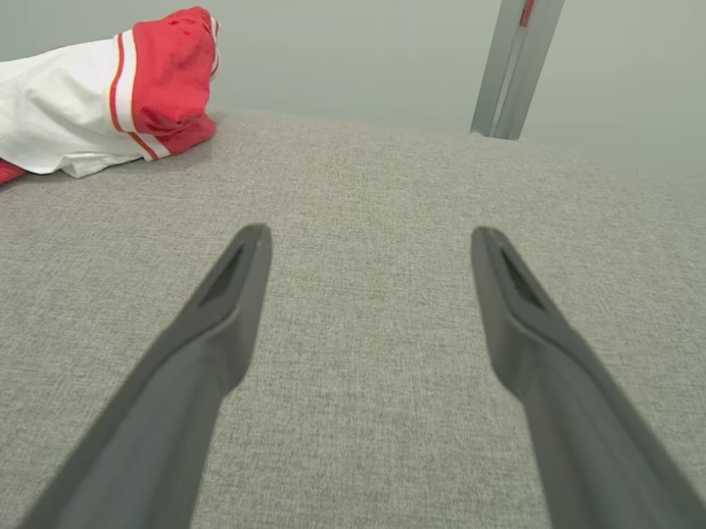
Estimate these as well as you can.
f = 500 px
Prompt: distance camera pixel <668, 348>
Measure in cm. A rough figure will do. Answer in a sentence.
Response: The distance from the camera to pixel <668, 348> is 25 cm.

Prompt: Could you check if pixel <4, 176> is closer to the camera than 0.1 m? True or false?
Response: false

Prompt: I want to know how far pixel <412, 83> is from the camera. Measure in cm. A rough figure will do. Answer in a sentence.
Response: Measured from the camera, pixel <412, 83> is 71 cm away.

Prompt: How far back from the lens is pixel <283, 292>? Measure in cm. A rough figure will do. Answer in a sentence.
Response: Seen from the camera, pixel <283, 292> lies at a depth of 25 cm.

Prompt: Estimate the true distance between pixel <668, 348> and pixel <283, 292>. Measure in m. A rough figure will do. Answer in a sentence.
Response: The distance from pixel <668, 348> to pixel <283, 292> is 0.19 m.

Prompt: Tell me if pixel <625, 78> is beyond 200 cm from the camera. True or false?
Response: false

